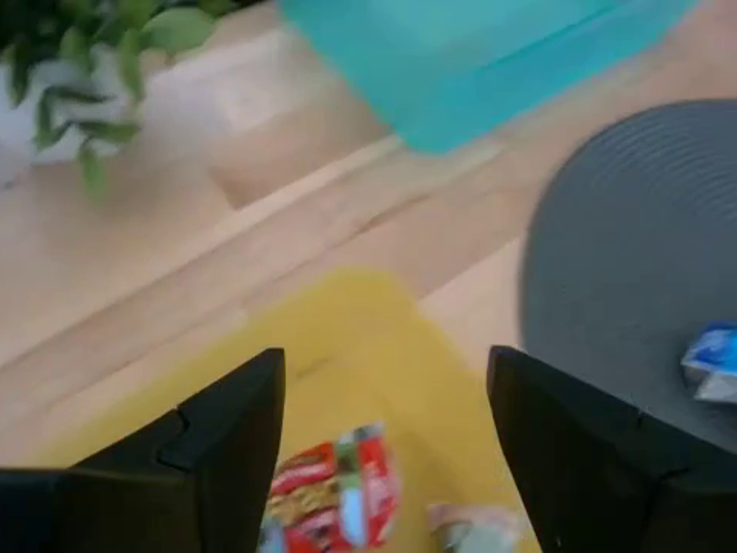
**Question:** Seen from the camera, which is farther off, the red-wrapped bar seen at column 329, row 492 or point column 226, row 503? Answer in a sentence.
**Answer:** Comparing the red-wrapped bar seen at column 329, row 492 with point column 226, row 503, the object at greater depth is the red-wrapped bar seen at column 329, row 492.

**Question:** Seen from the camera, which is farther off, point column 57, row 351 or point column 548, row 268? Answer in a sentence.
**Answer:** Comparing point column 57, row 351 with point column 548, row 268, the object at greater depth is point column 548, row 268.

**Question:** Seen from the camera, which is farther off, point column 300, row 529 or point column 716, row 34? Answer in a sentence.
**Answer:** Comparing point column 300, row 529 with point column 716, row 34, the object at greater depth is point column 716, row 34.

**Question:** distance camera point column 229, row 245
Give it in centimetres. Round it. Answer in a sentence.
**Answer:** Point column 229, row 245 has a depth from the camera of 25 cm.

